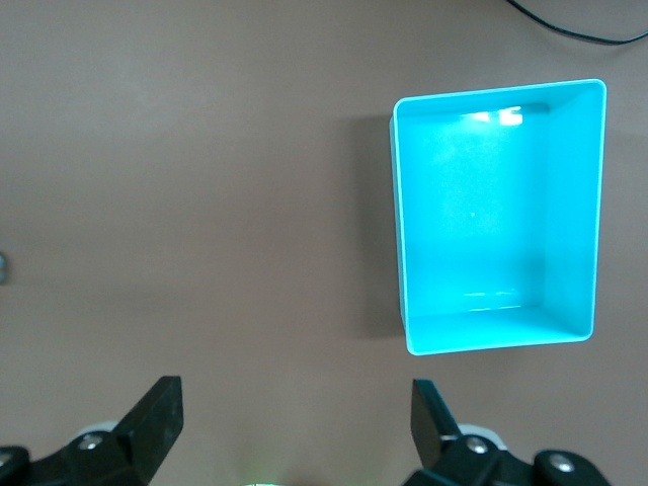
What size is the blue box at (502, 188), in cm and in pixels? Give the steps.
Real size ≈ 31.9 cm
Edge pixels: (496, 89), (512, 346)
Apparent size = √((512 − 496)² + (346 − 89)²) = 257 px
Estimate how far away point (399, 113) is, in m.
0.52
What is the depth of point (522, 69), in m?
0.53
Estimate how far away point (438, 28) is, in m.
0.52
